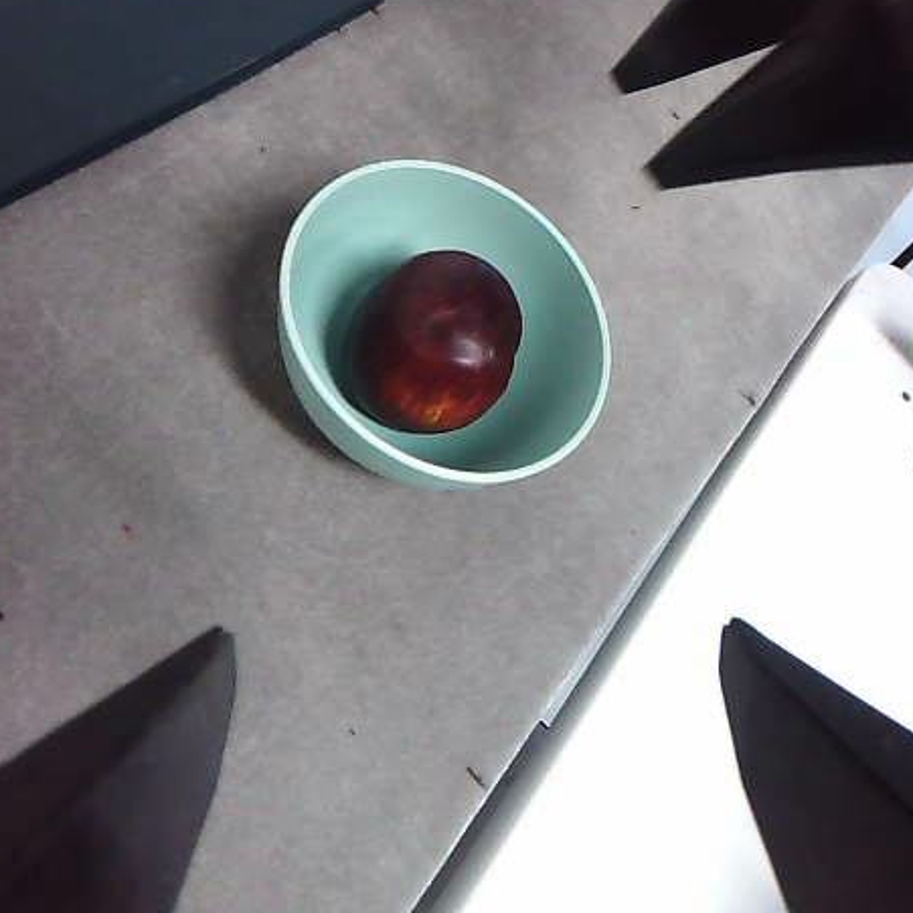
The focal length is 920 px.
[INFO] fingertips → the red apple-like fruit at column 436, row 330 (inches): 7.6
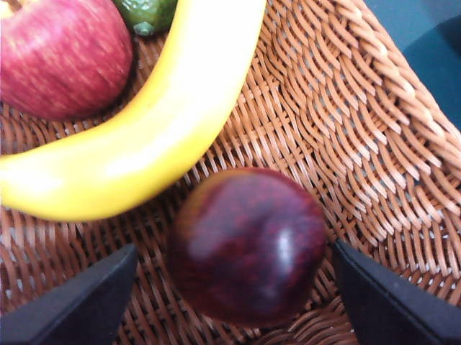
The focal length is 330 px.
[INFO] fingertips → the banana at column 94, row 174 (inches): 2.5
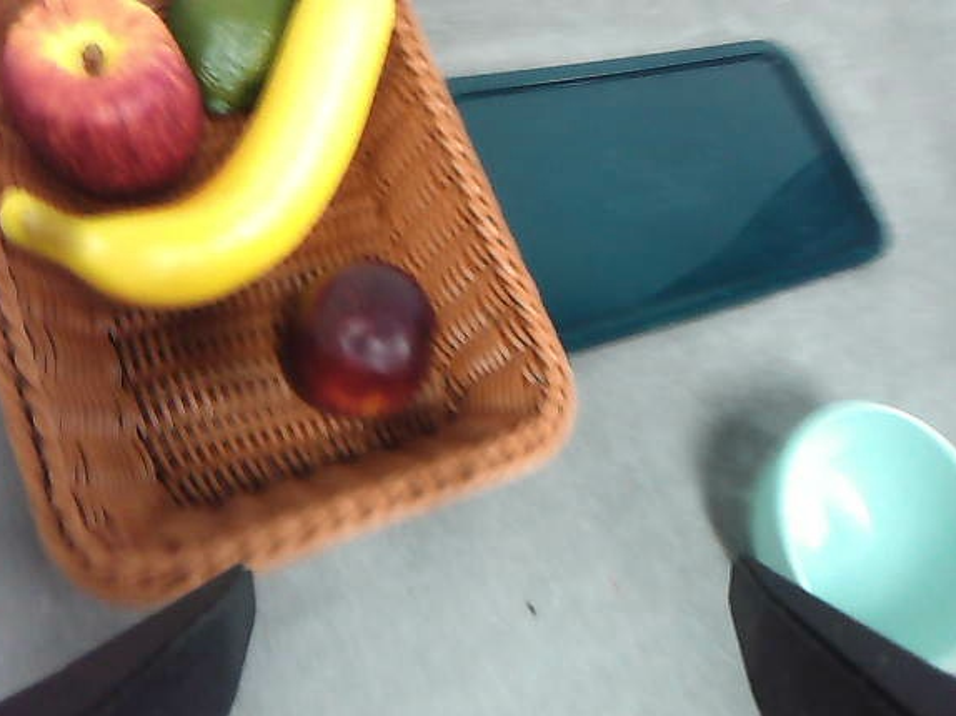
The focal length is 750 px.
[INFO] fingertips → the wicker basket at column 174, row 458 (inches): 8.8
